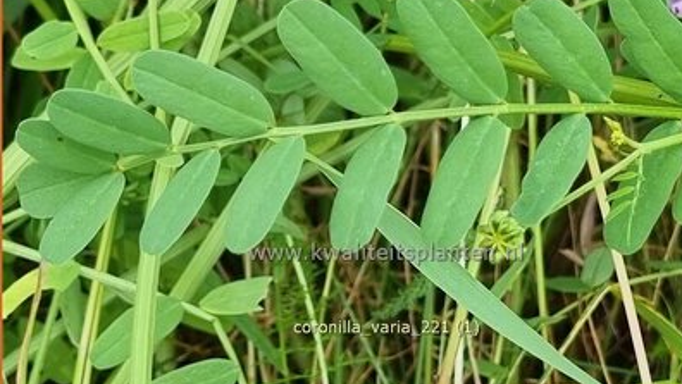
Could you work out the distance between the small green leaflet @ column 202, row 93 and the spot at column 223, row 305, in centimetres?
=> Estimated: 5.6 centimetres.
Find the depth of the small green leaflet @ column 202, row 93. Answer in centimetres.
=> It's roughly 24.1 centimetres from the lens.
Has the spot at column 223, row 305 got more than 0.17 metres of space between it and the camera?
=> Yes
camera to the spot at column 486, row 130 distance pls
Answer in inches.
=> It's 9.4 inches away.
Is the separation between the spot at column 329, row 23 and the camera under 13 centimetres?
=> No
